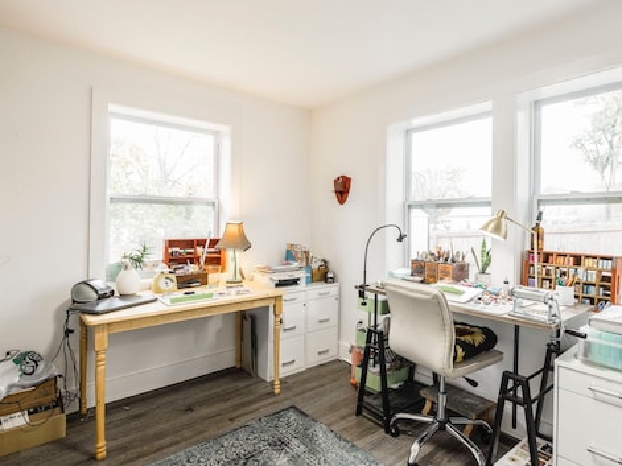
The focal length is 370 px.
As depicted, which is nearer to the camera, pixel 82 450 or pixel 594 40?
pixel 594 40

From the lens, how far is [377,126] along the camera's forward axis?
10.5ft

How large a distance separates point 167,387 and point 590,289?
3167 mm

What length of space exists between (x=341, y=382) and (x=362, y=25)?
2685 mm

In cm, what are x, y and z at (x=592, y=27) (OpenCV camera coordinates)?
(158, -116, 184)

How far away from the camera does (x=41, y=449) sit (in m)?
2.44

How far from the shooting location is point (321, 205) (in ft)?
12.6

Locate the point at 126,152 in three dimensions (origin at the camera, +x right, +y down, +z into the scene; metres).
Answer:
(-1.46, -0.66, 3.13)

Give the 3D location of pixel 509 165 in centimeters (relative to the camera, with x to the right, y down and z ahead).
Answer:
(132, -45, 229)

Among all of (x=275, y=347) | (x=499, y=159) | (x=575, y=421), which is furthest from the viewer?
(x=275, y=347)

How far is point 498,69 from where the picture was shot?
230 cm

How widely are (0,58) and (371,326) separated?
295 cm

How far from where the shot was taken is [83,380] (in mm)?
2813

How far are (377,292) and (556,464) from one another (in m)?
1.35

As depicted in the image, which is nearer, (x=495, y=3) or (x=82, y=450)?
(x=495, y=3)

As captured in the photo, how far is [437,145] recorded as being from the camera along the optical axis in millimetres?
2990

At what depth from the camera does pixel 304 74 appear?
2972 mm

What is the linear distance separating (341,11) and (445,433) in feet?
8.74

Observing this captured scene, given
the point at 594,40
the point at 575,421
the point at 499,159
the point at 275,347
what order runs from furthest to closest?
the point at 275,347, the point at 499,159, the point at 594,40, the point at 575,421

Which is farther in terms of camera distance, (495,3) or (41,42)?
(41,42)

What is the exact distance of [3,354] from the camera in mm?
2623

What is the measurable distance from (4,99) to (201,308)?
5.96ft

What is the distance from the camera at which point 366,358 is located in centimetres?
253
